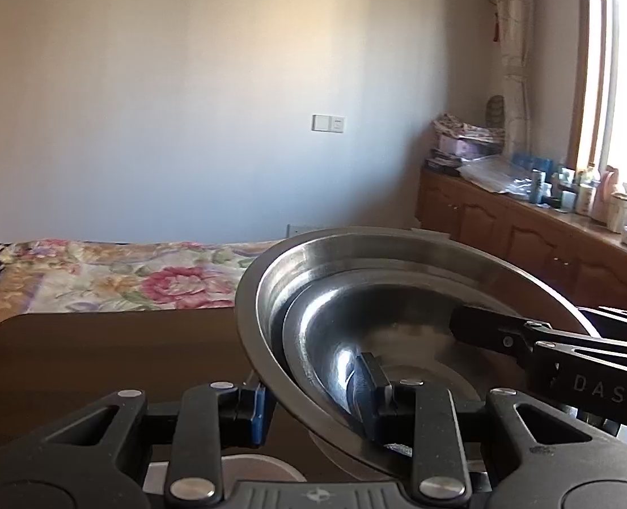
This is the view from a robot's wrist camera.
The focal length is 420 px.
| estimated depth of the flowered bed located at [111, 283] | 1.1 m |
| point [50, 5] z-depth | 1.5 m |
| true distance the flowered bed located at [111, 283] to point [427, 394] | 1.2 m |
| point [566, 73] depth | 1.6 m |
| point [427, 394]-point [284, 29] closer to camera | point [427, 394] |
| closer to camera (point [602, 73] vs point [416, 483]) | point [416, 483] |
